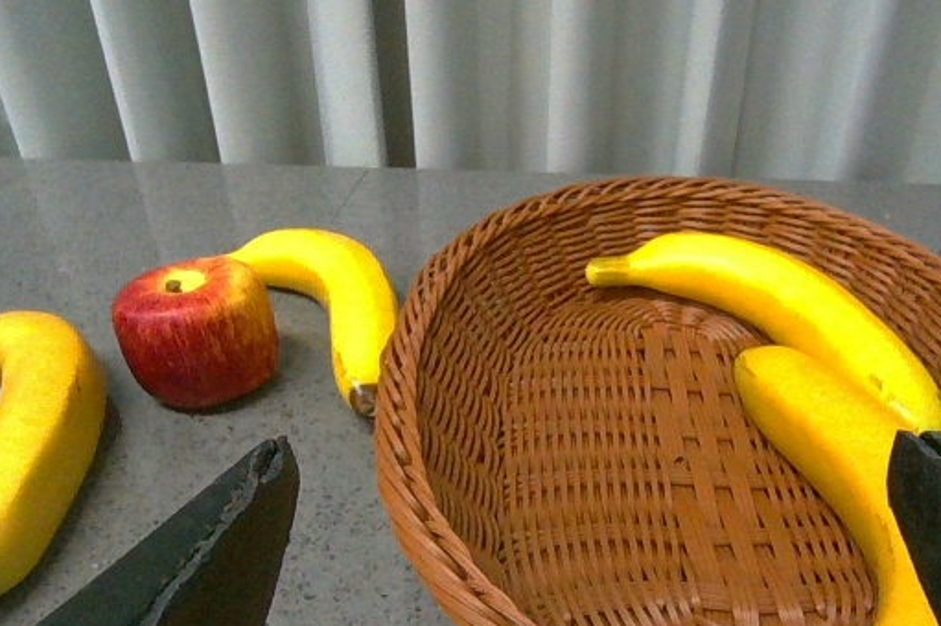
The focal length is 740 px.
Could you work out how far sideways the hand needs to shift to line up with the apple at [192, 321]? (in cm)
left by 15.2
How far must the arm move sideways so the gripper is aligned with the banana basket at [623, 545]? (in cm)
right by 3.3
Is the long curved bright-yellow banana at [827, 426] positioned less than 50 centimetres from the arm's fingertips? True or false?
True.
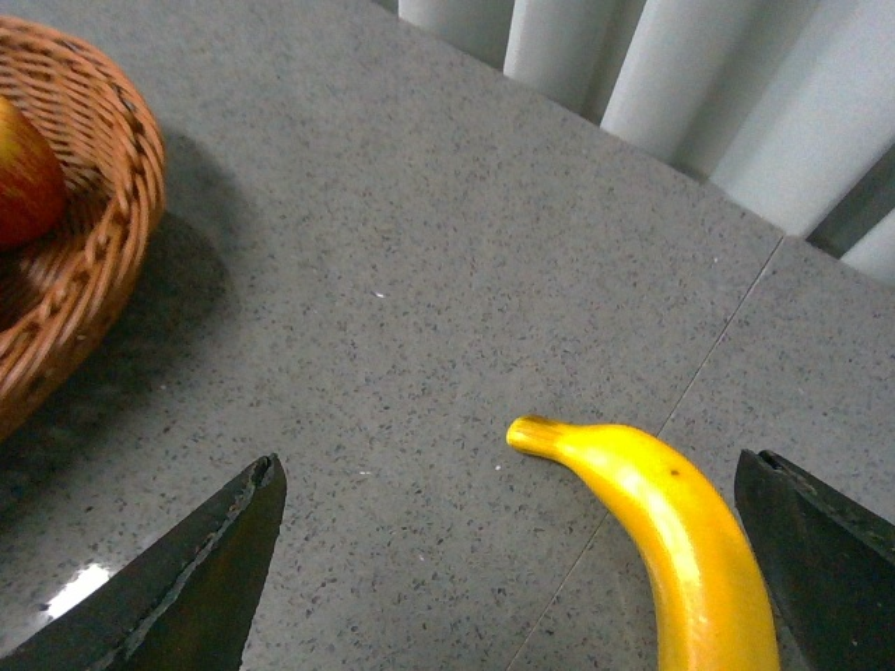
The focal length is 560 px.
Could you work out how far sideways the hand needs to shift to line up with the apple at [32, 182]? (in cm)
left by 19.7
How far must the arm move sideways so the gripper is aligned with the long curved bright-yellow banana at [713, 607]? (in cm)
right by 8.5
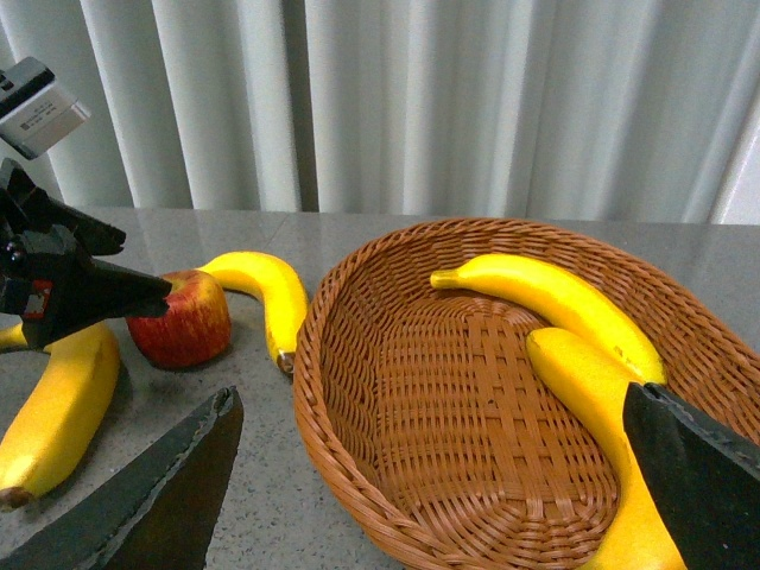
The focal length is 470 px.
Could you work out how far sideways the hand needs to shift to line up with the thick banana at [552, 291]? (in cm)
right by 12.4
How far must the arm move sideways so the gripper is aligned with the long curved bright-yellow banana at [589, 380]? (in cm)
right by 11.4
